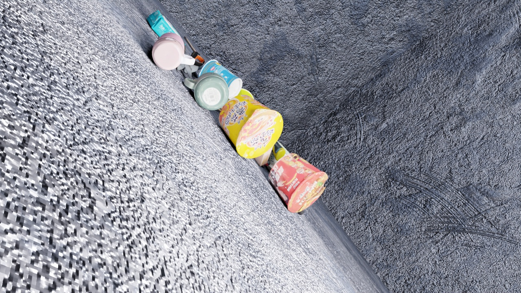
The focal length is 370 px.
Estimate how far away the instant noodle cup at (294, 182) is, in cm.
100.5
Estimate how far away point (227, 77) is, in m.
1.092
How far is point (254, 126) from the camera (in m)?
0.870
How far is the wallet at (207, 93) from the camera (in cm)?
109.7
